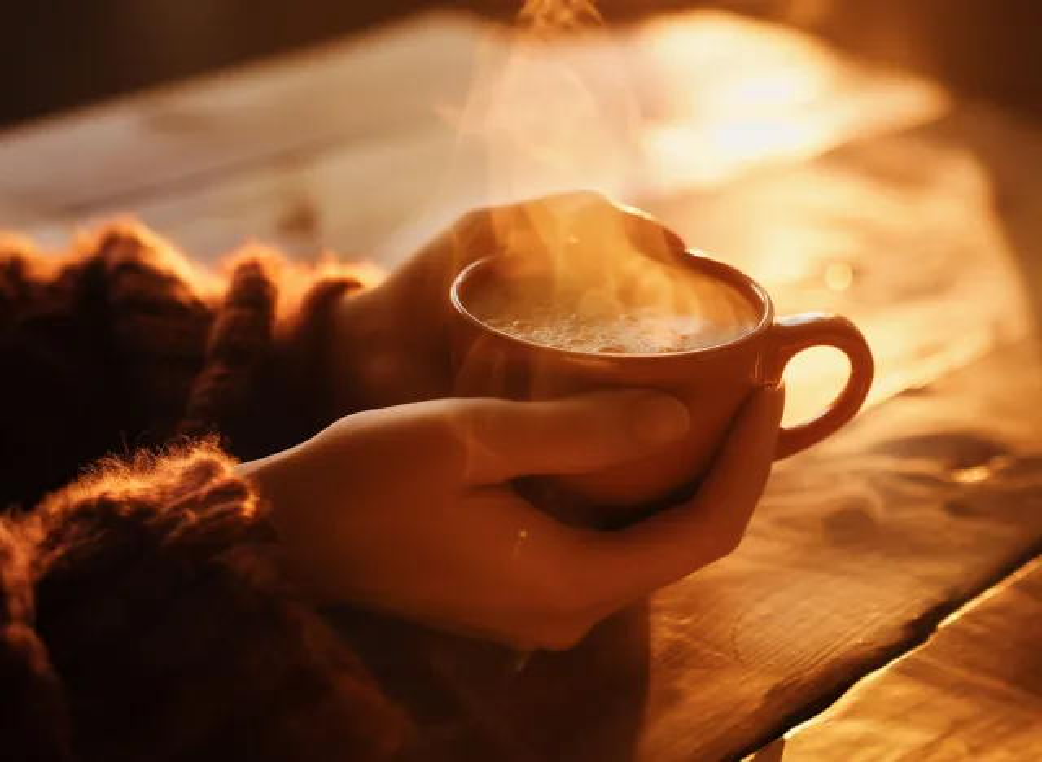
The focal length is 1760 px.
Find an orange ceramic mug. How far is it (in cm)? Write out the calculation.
Position in the image: (663, 372)
Edges: (455, 368), (868, 388)
Apparent size = √((868 − 455)² + (388 − 368)²) = 413 px
Physical size ≈ 11.8 cm
Depth = focal length × physical size / apparent size = 1760 × 11.8 / 413 = 50.3 cm
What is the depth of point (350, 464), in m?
0.50
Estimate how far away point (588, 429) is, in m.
0.48
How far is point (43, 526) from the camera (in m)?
0.49
